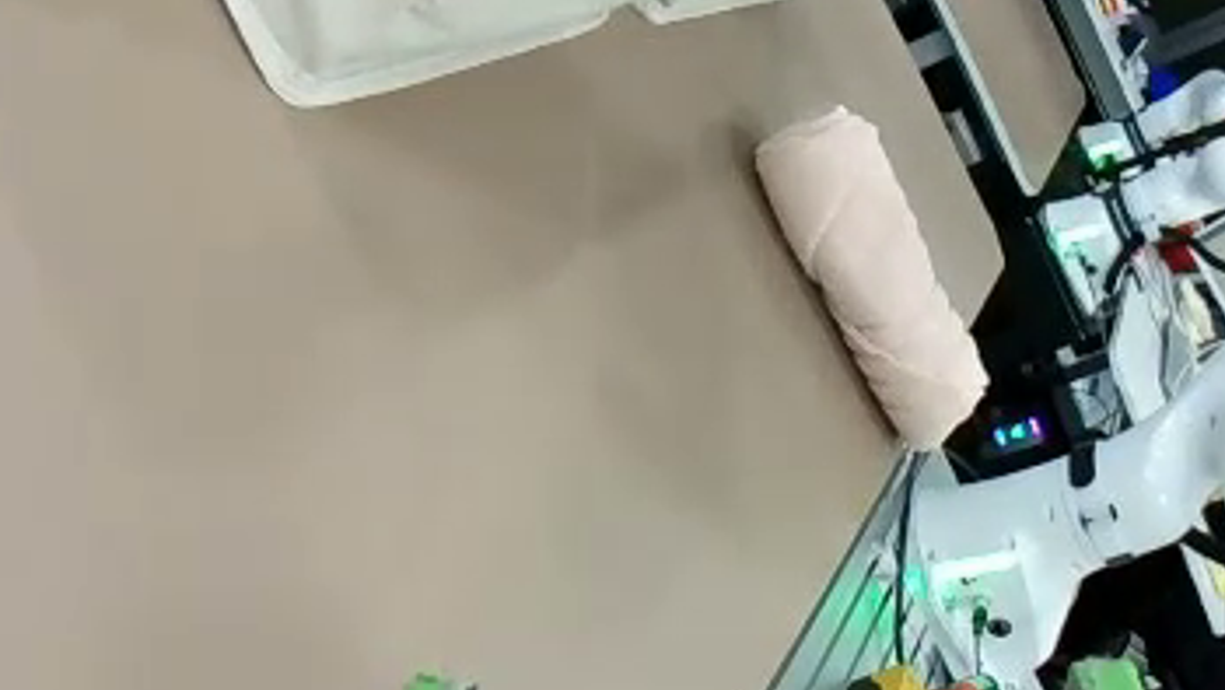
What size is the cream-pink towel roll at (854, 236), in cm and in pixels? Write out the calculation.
True size ~ 21.3 cm
Edges: (803, 124), (947, 436)
Apparent size = sqrt((947 - 803)**2 + (436 - 124)**2) = 344 px
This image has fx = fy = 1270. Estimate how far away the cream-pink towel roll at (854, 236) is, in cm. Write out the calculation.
Distance = focal length * true size / apparent size = 1270 * 21.3 / 344 = 78.6 cm
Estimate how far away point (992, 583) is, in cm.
111.5
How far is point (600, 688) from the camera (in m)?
0.47
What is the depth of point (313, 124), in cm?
43.7
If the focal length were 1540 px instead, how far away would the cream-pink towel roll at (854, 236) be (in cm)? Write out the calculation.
Distance = focal length * true size / apparent size = 1540 * 21.3 / 344 = 95.4 cm
